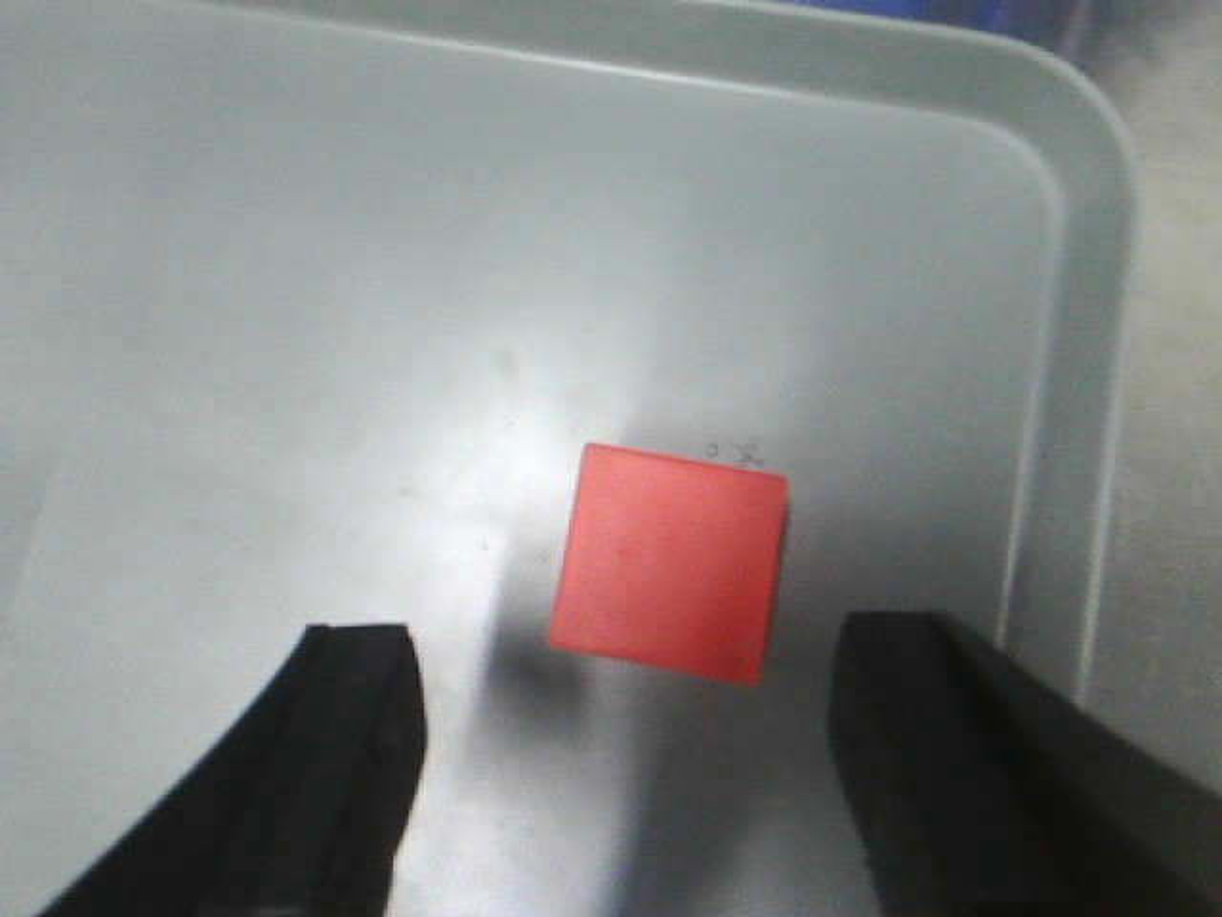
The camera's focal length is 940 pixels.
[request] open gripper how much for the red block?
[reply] Around 3.4 cm across.
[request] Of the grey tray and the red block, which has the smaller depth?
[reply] It's the red block.
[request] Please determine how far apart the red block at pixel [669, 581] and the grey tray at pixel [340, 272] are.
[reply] Close to 10.7 cm.
